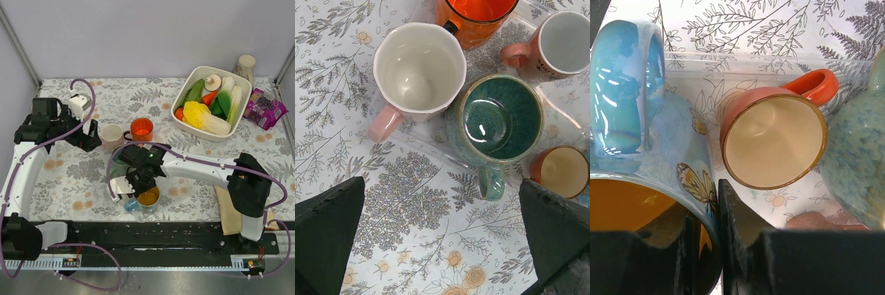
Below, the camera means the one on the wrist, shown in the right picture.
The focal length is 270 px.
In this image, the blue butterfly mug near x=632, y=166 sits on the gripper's left.
